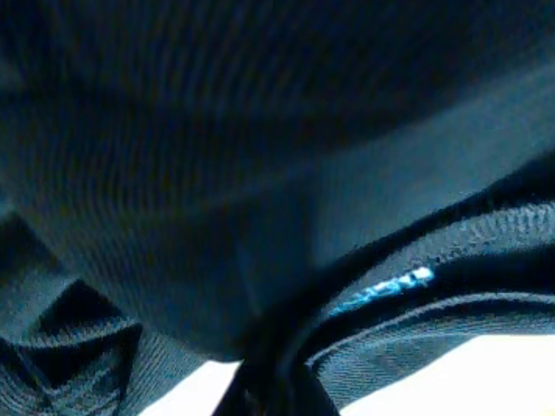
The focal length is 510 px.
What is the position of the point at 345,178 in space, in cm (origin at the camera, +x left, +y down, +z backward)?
(-1.0, -0.4, -7.1)

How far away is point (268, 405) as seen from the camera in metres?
0.080

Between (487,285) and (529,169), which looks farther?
(487,285)

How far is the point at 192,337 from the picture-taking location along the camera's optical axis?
9.1cm

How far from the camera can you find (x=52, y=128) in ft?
0.201

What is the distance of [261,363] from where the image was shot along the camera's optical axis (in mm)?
92

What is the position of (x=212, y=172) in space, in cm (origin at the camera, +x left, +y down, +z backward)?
(0.8, -0.5, -6.5)

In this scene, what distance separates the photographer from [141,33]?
55mm

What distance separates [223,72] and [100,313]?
51mm

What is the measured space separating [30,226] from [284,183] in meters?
0.036

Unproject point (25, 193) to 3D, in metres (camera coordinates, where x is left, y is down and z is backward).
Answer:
(0.033, -0.002, -0.066)

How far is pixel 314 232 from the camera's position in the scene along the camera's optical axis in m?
0.079

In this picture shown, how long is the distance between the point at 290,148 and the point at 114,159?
2.2cm

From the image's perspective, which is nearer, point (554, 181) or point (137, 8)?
point (137, 8)

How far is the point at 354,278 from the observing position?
93 millimetres

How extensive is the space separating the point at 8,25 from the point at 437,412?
21.5 centimetres

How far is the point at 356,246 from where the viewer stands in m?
0.087

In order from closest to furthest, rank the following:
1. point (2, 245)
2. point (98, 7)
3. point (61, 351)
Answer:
point (98, 7)
point (2, 245)
point (61, 351)

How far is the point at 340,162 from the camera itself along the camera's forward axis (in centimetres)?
6.9

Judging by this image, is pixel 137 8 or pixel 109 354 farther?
pixel 109 354

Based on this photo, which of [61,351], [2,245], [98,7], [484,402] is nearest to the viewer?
[98,7]

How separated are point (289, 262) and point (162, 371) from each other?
42mm

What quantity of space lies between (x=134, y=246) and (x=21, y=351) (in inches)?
1.62
